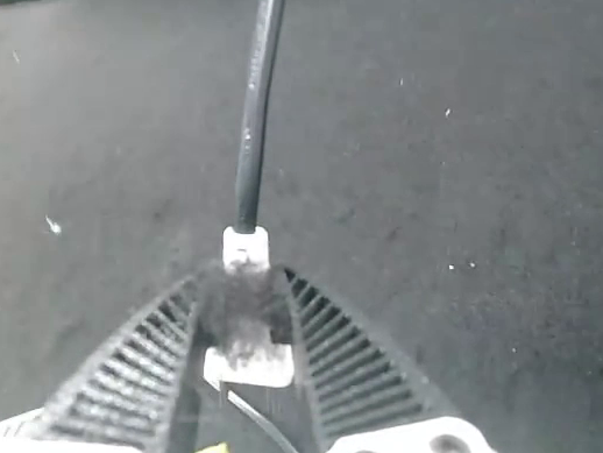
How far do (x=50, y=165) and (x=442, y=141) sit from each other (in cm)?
29.9

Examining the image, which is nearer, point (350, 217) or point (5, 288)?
point (350, 217)

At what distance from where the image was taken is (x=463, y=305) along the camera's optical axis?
0.730 feet

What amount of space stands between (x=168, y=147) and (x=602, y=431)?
28.4 centimetres

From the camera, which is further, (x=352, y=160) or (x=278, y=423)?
(x=352, y=160)

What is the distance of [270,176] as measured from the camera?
30.2 cm

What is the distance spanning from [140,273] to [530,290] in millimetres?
206

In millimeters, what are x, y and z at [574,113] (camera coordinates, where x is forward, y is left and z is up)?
(245, -124, 52)

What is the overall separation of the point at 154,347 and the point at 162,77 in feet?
1.13

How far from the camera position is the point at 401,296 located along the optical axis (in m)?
0.23

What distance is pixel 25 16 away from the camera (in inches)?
23.19

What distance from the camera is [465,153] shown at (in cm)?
25.8

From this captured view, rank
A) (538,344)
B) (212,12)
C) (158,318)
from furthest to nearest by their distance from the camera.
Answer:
(212,12)
(538,344)
(158,318)

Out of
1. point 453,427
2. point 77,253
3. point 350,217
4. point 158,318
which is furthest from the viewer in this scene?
point 77,253

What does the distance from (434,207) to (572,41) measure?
11.0cm

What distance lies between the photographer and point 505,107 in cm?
26.1

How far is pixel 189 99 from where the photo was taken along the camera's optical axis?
1.219ft

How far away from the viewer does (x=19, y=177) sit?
0.42 meters

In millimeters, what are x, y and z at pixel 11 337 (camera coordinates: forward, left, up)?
(325, 180, -68)

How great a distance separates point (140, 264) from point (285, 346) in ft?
0.69

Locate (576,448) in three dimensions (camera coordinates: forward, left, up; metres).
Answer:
(0.184, -0.092, -0.075)

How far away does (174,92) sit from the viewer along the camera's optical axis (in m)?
0.39

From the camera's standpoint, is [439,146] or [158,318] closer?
[158,318]
